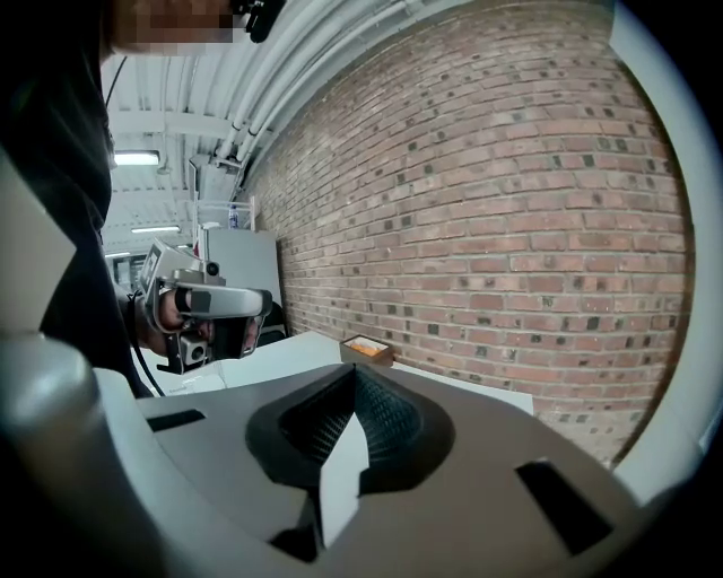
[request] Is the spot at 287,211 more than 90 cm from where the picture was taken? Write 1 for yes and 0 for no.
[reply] 1
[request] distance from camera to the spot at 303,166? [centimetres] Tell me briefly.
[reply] The range from the camera to the spot at 303,166 is 102.5 cm.
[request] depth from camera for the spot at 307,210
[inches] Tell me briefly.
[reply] Relative to the camera, the spot at 307,210 sits at a depth of 40.9 in.
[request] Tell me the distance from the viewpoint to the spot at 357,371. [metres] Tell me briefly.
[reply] Measured from the camera, the spot at 357,371 is 0.103 m away.
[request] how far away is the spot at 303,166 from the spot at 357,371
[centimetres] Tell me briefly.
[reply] The spot at 303,166 lies at a distance from the spot at 357,371 of about 132.7 cm.
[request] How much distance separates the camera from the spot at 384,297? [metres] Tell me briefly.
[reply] From the viewpoint of this photo, the spot at 384,297 is 0.734 m away.
